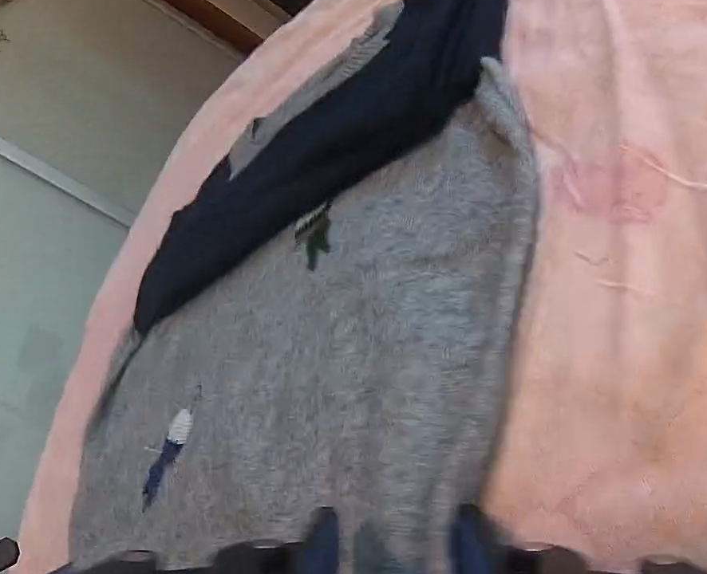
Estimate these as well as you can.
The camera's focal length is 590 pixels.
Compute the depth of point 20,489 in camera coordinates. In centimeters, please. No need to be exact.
Approx. 85 cm
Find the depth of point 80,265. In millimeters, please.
Approx. 1092 mm
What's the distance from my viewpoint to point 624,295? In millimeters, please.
Approx. 142 mm
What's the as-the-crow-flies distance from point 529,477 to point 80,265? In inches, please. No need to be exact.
Approx. 44 in
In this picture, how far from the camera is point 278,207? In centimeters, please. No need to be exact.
Approx. 36 cm
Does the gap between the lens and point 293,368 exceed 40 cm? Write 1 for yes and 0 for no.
0
